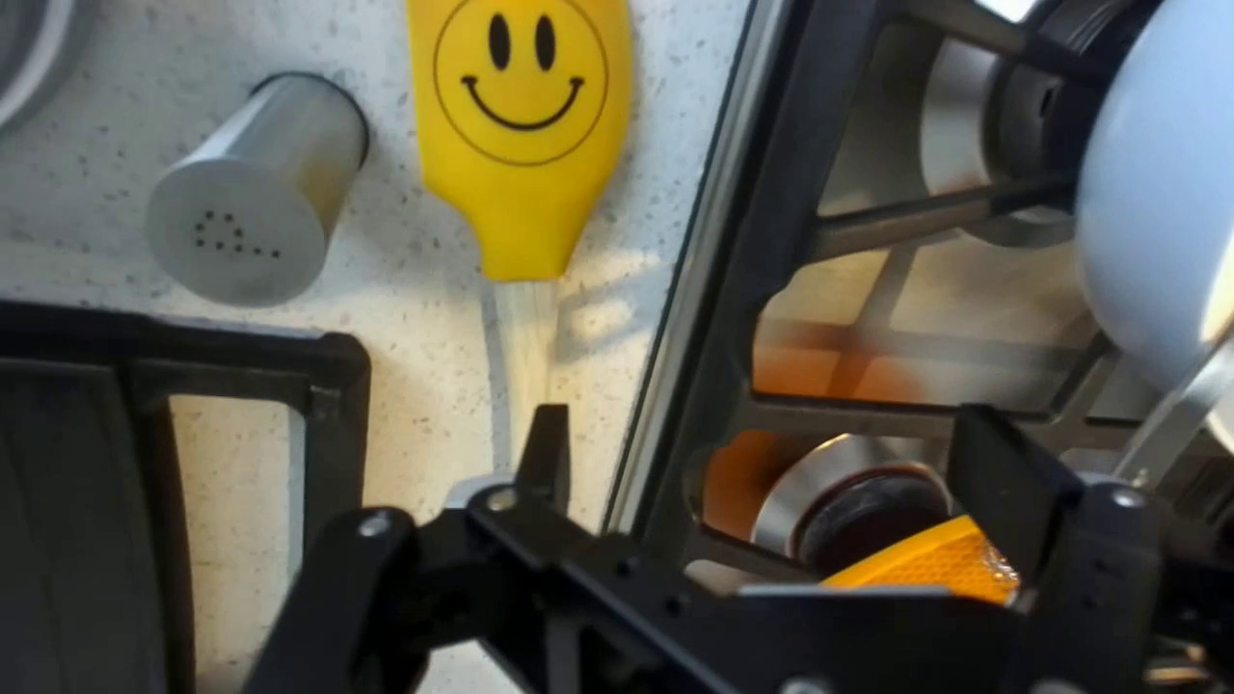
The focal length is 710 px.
<question>Is the silver shaker more than 8 cm wide, edge to edge? (yes/no)</question>
<answer>no</answer>
<question>Which of the spatula or the silver shaker is the shorter distance from the camera? Answer in a sentence.</question>
<answer>The silver shaker is closer to the camera.</answer>
